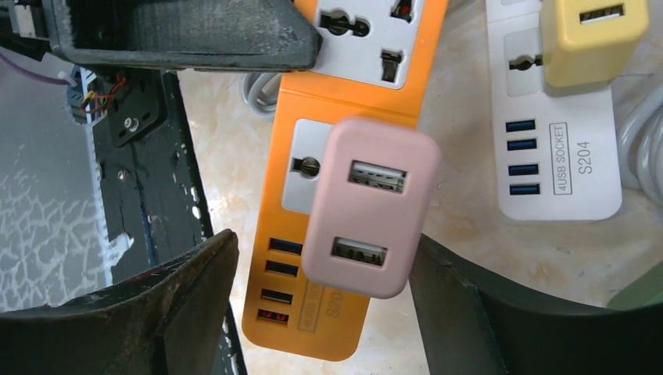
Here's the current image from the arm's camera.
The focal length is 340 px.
(1) When handing tools across in bottom-to-top image order, which of the yellow plug at column 593, row 29 or the orange socket strip at column 302, row 318 passes over last? Answer in JSON.
Solution: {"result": "the yellow plug"}
(2) Pulling a string tight with the yellow plug at column 593, row 29 as the anchor and the orange socket strip at column 302, row 318 as the far end, which way does it stretch in the image, right or left? Answer in JSON.
Solution: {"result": "left"}
(3) When the yellow plug at column 593, row 29 is pulled away from the orange socket strip at column 302, row 318, which side of the yellow plug at column 593, row 29 goes last, left or right? Answer in JSON.
Solution: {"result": "left"}
